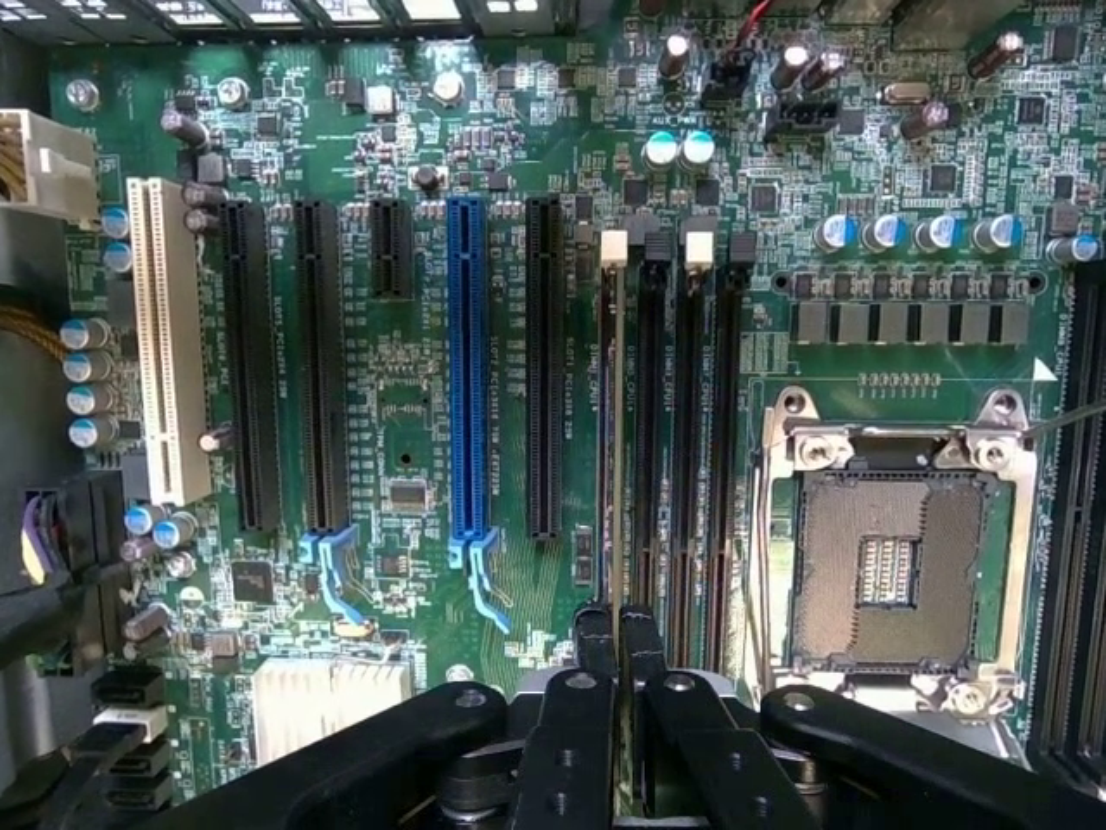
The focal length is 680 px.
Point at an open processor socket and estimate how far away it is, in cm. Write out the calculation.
Position in the image: (890, 561)
Endpoints: (750, 543), (1028, 561)
Size in the image = sqrt((1028 - 750)**2 + (561 - 543)**2) = 279 px
Physical size ~ 7.7 cm
Distance = focal length * physical size / size in the image = 680 * 7.7 / 279 = 18.8 cm
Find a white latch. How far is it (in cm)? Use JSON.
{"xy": [612, 246], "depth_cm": 16.4}
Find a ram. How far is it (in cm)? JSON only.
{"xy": [605, 434], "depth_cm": 18.8}
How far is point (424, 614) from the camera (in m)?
0.199
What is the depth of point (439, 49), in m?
0.178
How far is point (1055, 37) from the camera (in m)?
0.170
